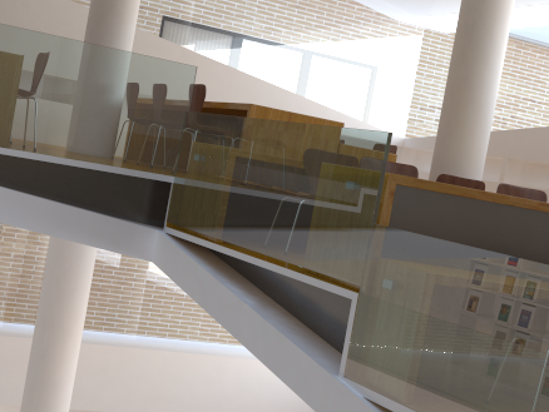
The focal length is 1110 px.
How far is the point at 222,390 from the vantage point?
12805 mm

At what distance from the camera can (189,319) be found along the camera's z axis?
1283 centimetres

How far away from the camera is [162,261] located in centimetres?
753

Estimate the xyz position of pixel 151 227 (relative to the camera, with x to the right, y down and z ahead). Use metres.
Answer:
(-0.85, 0.15, 7.77)

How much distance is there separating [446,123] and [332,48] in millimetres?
4491

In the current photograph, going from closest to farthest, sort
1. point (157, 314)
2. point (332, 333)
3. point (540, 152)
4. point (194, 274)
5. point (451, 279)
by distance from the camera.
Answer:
point (451, 279)
point (332, 333)
point (194, 274)
point (540, 152)
point (157, 314)

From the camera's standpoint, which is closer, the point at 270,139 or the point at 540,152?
the point at 270,139

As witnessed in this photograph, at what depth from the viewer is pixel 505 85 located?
38.6 feet

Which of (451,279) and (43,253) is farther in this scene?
(43,253)

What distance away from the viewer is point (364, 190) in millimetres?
5497

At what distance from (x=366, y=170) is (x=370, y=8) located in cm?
813

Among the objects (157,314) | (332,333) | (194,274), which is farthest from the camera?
(157,314)

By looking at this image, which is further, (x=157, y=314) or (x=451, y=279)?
(x=157, y=314)

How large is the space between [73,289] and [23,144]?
3.09 m

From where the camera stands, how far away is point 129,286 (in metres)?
12.5

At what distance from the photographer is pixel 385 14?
527 inches

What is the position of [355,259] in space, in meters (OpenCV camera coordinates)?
(0.40, 0.27, 5.48)

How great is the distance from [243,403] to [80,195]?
581 cm

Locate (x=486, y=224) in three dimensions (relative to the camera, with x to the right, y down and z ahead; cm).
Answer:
(109, 10, 566)

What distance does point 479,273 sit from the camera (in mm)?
4607

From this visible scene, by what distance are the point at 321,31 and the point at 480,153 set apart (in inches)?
183

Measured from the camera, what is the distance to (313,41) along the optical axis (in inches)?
514

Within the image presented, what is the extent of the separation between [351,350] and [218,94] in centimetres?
737
